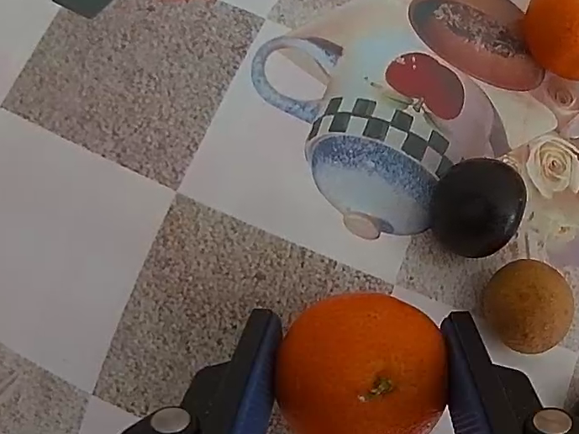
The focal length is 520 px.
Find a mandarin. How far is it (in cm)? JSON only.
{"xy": [363, 378], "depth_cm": 9.5}
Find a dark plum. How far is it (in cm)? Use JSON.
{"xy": [481, 209], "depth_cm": 13.0}
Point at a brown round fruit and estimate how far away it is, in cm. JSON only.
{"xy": [528, 306], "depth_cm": 12.6}
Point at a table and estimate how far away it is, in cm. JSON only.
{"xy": [52, 201], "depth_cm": 12.7}
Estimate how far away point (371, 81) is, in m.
0.15
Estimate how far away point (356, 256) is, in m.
0.14
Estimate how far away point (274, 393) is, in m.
0.11
